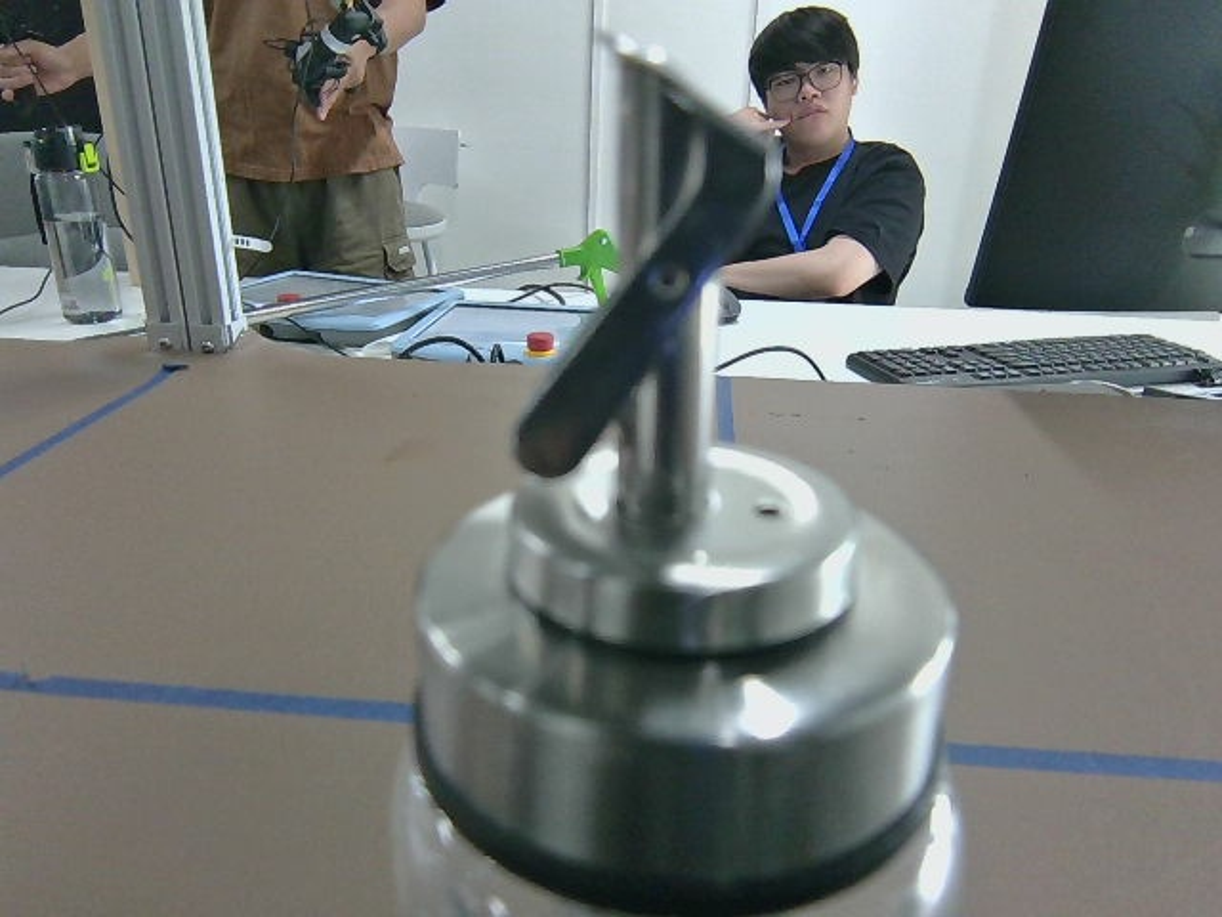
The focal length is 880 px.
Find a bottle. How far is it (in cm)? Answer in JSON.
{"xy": [62, 157], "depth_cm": 105.2}
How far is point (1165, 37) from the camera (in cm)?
65.6
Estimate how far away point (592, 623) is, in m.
0.074
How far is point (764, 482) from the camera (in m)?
0.088
